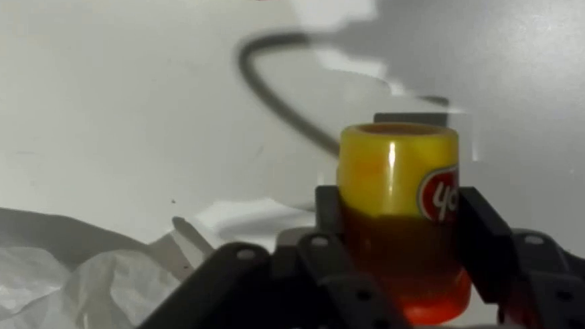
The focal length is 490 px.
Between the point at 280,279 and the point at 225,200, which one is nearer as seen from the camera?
the point at 280,279

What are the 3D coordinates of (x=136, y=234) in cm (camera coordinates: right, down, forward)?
(-7.6, 3.4, 24.5)

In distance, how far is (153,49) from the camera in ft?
0.682

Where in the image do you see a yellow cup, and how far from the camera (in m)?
(393, 163), 0.148 m

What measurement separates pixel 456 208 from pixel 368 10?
0.283 feet

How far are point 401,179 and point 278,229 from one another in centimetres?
9.9

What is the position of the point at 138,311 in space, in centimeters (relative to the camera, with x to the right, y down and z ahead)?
(-6.4, 6.1, 20.9)

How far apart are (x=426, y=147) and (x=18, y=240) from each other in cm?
21.2

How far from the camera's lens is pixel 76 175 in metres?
0.235

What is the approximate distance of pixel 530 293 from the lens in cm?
9.6

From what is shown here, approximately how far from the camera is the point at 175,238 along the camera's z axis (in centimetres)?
24.3

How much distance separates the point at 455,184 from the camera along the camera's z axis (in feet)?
0.516

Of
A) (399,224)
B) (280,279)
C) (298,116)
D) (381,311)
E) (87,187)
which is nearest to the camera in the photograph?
(381,311)

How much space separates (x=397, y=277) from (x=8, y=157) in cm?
19.0

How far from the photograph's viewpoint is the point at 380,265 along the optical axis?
15.2cm

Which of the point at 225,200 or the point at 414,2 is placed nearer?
the point at 414,2

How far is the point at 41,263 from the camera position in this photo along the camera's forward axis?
0.205 meters

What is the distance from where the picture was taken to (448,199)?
15.3cm
